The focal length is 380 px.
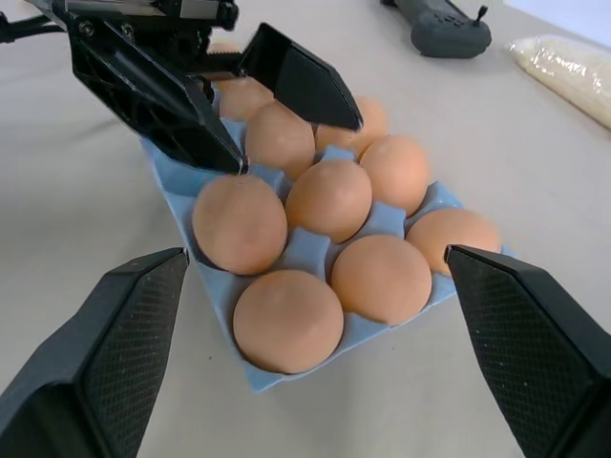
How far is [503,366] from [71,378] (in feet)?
0.255

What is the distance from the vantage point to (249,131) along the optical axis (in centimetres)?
21.3

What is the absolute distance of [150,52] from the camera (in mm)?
125

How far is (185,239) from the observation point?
0.172 m

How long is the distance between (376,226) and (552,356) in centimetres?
12.4

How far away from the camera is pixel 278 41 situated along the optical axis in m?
0.190

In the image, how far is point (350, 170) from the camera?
18.2cm

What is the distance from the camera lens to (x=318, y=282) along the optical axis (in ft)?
0.490

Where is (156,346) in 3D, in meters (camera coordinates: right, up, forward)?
(-0.031, -0.025, 0.080)

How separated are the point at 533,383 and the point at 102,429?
74 millimetres

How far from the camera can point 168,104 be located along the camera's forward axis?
0.382 feet

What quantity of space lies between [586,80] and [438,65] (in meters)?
0.145

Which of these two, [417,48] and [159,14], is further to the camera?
[417,48]

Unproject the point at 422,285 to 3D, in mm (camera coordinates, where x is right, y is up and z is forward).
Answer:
(50, -24, 156)

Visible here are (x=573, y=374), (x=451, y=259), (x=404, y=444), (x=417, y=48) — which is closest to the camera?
(x=573, y=374)

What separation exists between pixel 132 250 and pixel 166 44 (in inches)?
4.08

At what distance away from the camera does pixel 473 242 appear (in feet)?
0.573

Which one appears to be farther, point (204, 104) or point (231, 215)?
point (231, 215)

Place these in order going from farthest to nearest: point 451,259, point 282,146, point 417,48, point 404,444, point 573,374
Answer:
point 417,48 > point 282,146 > point 404,444 > point 451,259 > point 573,374

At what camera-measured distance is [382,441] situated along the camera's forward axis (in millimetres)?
150

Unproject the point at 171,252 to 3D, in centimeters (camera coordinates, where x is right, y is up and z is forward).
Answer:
(-3.2, -0.6, 9.2)

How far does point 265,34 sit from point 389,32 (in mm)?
323

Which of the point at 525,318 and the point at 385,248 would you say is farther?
the point at 385,248
